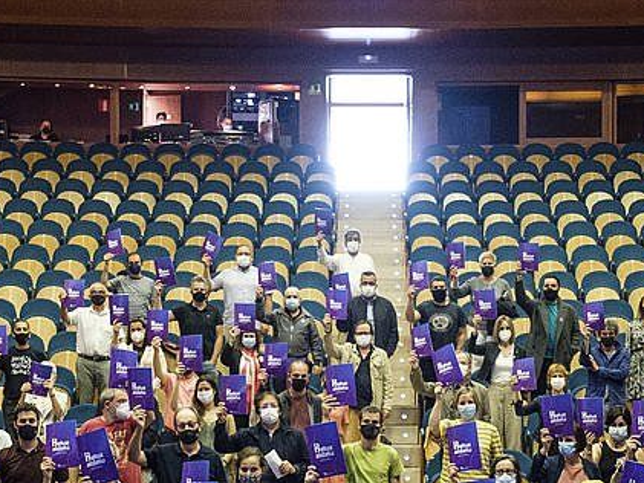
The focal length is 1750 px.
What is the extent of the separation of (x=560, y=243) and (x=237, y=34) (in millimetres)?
5563

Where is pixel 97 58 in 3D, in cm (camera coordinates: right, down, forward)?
(-244, -198, 1934)

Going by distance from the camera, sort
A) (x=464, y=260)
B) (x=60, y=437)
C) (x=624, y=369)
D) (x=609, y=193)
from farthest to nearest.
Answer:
(x=609, y=193), (x=464, y=260), (x=624, y=369), (x=60, y=437)

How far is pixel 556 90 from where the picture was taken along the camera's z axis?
1935 centimetres

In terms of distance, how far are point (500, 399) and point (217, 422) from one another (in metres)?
1.75

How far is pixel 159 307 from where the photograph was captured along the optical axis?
38.6 ft

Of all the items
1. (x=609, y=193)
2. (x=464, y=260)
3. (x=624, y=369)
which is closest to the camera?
(x=624, y=369)

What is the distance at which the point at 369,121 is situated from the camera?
1954 cm

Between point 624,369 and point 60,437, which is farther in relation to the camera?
point 624,369

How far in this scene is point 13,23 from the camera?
1782 centimetres

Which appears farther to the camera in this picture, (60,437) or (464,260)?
(464,260)

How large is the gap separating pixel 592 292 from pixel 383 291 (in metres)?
2.44

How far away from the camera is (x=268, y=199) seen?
1604 centimetres

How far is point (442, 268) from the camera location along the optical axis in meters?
13.5

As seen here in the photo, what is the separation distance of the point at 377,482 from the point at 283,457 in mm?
471

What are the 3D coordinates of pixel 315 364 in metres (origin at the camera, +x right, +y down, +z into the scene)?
(-0.04, 0.77, 10.96)

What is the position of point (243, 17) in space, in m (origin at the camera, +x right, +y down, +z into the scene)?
(-0.78, -2.24, 17.82)

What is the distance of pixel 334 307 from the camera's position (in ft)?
36.9

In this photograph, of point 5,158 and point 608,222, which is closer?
point 608,222

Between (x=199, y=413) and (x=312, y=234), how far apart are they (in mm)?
6133

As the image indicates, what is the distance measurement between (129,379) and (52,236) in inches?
217

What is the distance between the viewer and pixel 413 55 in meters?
19.2

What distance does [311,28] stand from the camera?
17.8 metres
